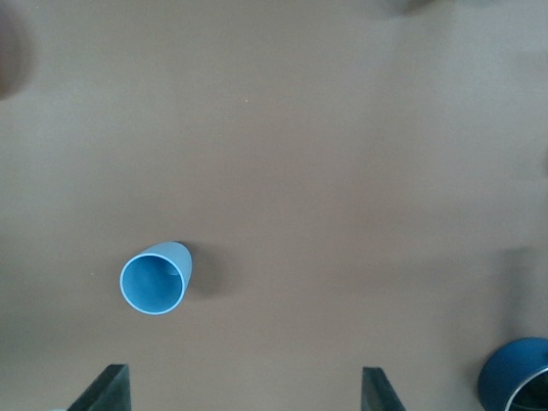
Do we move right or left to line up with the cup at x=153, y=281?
left

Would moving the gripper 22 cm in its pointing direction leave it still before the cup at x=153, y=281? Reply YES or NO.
YES

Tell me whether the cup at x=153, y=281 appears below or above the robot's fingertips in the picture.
above

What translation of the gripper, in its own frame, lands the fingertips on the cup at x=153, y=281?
15.1 cm left, 5.0 cm down, 37.2 cm forward

